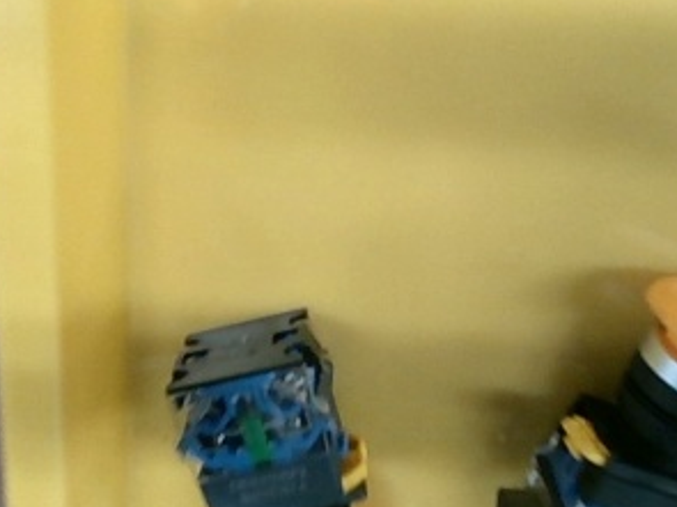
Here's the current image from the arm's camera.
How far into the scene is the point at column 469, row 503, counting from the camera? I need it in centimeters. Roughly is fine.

25

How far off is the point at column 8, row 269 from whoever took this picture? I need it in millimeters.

188

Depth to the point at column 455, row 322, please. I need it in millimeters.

228

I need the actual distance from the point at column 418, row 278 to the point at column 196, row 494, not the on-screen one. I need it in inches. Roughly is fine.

3

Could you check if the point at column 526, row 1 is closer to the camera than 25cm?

yes

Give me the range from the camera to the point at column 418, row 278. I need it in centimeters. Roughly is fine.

22

